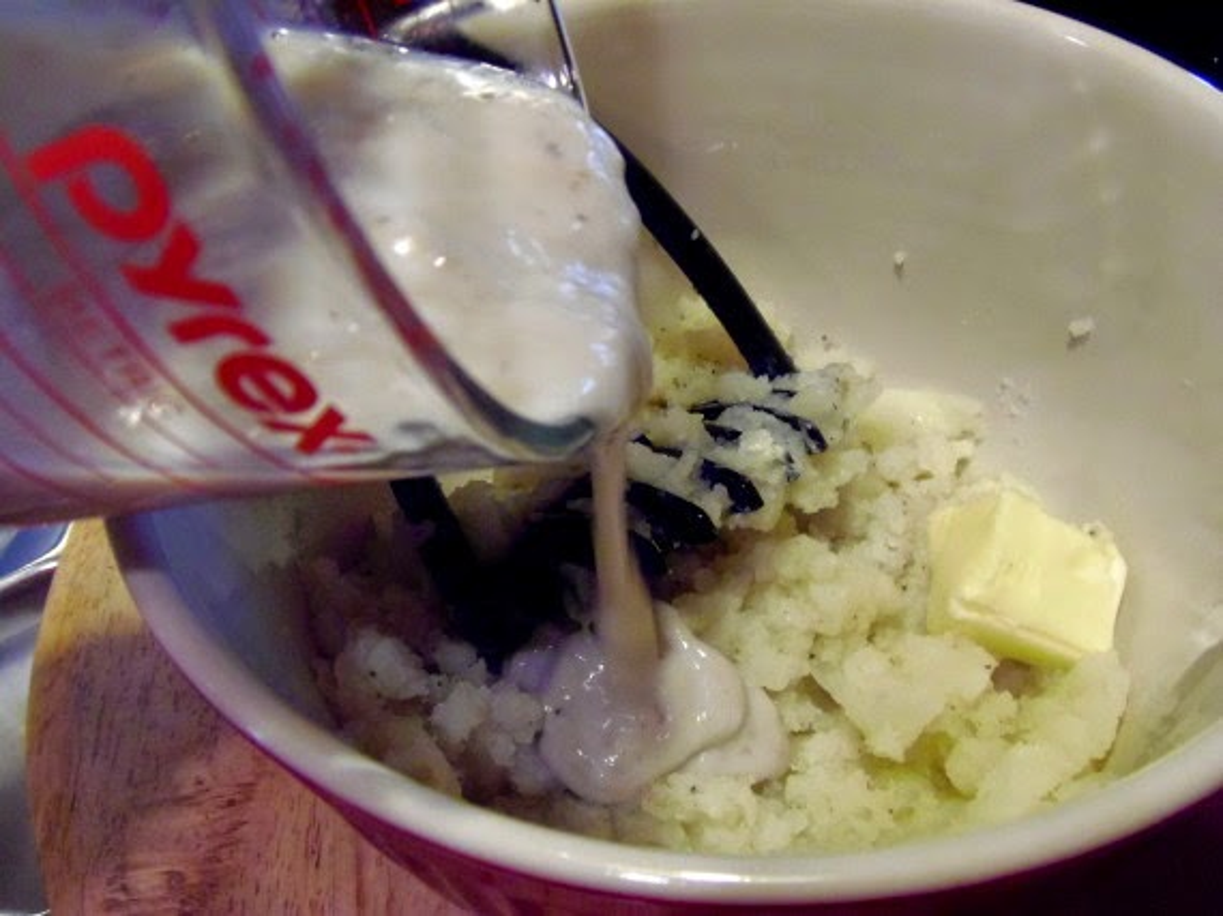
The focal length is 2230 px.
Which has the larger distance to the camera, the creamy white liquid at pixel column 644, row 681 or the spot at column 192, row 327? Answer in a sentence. The creamy white liquid at pixel column 644, row 681 sits farther back.
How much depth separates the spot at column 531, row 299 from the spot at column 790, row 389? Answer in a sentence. That's about 10.9 centimeters.
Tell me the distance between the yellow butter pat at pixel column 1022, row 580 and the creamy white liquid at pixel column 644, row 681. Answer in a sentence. They're about 7.6 centimeters apart.
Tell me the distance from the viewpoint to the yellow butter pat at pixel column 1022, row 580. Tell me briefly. Approximately 41.4 centimeters.
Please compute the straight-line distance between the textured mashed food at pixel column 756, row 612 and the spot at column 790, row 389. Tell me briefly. Around 4.9 centimeters, point to point.
